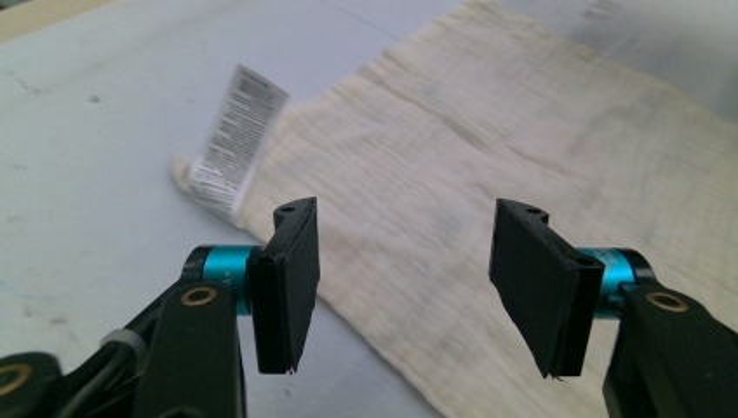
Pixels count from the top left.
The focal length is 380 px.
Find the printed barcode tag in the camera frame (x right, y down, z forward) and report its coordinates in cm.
(-7.9, -1.9, 20.3)
